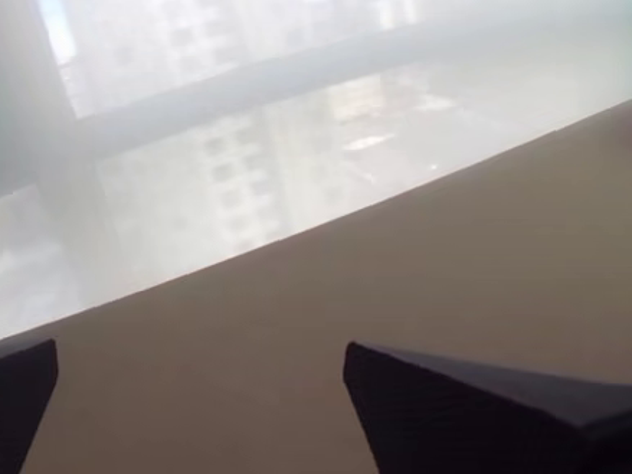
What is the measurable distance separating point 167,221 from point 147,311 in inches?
9.07

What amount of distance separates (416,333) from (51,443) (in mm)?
312

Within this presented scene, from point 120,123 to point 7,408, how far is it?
2.064 feet

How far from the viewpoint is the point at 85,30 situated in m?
0.570

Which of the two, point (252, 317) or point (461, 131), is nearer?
point (252, 317)

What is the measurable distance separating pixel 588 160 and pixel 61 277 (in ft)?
2.578

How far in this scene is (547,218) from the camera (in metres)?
0.519

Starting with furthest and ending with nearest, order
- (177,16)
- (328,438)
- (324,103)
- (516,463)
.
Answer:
(324,103) → (177,16) → (328,438) → (516,463)

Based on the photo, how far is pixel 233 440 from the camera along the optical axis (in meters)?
0.326

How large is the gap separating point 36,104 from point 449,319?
1.864 feet

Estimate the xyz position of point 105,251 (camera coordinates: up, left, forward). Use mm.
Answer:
(-22, 306, 683)

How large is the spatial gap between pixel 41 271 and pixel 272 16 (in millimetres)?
511

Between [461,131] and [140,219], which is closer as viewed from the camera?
[140,219]

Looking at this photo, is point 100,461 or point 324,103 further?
point 324,103

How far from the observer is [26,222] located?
0.619 meters

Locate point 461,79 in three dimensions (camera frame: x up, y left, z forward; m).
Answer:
(0.278, -0.275, 0.851)

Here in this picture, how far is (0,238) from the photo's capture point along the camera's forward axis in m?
0.609

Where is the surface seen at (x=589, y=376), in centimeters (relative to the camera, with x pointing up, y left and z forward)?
(-9.7, -20.1, 30.8)

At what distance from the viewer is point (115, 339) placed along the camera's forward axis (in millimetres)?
467

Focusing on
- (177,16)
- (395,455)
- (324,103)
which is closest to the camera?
(395,455)

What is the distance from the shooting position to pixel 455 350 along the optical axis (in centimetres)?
36.8

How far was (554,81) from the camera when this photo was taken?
0.951 meters

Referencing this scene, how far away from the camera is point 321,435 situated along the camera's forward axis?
0.318m
